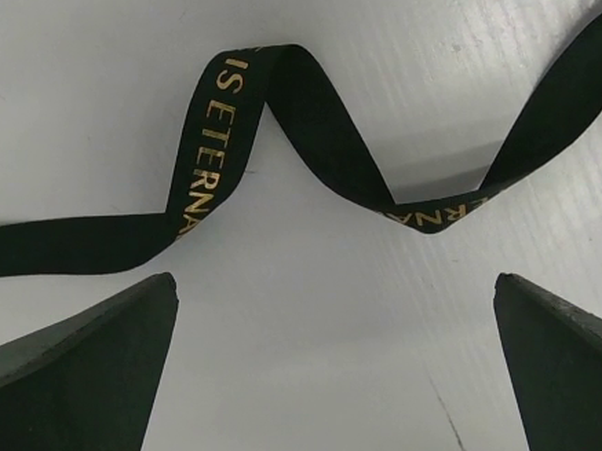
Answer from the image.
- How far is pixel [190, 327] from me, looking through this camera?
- 0.250 meters.
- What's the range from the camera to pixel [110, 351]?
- 0.108 meters.
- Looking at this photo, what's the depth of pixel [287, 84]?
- 0.200 meters.
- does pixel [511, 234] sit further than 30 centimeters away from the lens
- No.
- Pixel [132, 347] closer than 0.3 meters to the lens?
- Yes.
